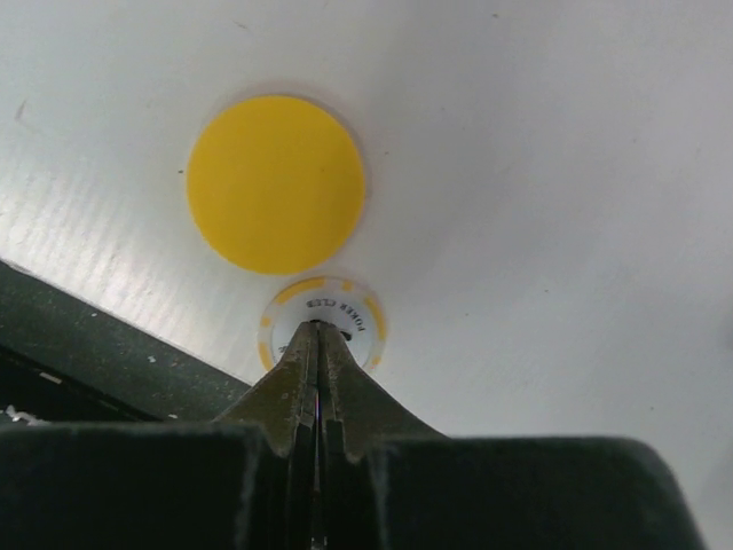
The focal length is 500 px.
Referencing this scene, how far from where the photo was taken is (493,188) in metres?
0.155

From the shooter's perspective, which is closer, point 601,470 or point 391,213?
point 601,470

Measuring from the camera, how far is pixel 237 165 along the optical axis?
13.4 centimetres

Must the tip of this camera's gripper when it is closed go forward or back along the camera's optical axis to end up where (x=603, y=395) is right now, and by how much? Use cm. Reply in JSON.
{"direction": "forward", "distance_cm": 3.4}

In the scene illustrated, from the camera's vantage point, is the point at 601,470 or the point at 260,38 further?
the point at 260,38

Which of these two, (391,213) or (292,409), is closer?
(292,409)

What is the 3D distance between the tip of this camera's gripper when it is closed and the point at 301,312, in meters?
0.008

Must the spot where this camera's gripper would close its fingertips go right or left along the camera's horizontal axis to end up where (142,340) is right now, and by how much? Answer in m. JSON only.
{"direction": "left", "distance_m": 0.062}

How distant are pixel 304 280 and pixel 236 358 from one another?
3.3cm

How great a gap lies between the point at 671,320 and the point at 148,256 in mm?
175

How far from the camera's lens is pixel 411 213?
152 mm

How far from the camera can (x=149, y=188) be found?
13.5 centimetres

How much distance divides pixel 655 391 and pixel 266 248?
0.490ft

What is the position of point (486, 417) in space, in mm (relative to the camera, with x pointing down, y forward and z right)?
(50, 176, 41)

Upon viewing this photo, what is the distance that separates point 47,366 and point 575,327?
0.180m

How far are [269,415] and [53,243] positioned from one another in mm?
97

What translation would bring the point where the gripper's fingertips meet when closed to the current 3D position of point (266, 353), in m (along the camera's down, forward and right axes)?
(0.008, 0.004, -0.017)

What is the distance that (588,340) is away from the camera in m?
0.176

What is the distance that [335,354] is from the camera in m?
0.113

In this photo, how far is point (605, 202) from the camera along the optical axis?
163 mm

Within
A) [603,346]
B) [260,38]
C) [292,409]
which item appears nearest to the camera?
[292,409]

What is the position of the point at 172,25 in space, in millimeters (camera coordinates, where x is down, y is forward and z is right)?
(-66, 126, -51)

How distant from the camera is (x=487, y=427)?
0.177m

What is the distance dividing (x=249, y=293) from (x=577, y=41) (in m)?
0.122

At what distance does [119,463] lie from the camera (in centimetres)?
3.1

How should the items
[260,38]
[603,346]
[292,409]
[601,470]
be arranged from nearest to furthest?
[601,470] < [292,409] < [260,38] < [603,346]

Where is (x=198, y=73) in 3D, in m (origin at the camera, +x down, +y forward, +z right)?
(-0.055, 0.130, -0.046)
